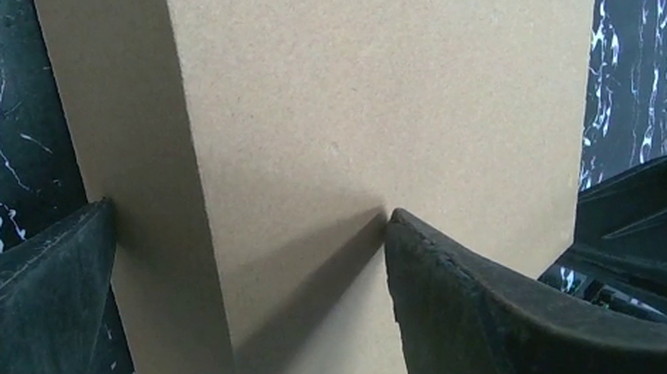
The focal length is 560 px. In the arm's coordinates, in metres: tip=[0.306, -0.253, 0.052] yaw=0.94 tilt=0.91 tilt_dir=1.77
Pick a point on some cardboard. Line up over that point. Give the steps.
Cardboard: pixel (315, 14)
Where the gripper would land: (246, 220)
Error right in the image ≈ -0.004 m
Error up in the image ≈ 0.053 m
Image right, in the arm's axes = (cos(yaw), sin(yaw)) = (cos(0.94), sin(0.94)) = (0.590, 0.808)
Image up, in the arm's axes = (-sin(yaw), cos(yaw)) = (-0.808, 0.590)
Move = error right × image right + error up × image up = -0.004 × (0.590, 0.808) + 0.053 × (-0.808, 0.590) = (-0.045, 0.028) m
Target = tip + move = (0.306, -0.253) + (-0.045, 0.028) = (0.261, -0.225) m
Distance to move = √((-0.045)² + 0.028²) = 0.053 m
Lined up to begin with (within 0.02 m)? 0.053 ≥ 0.02, so no
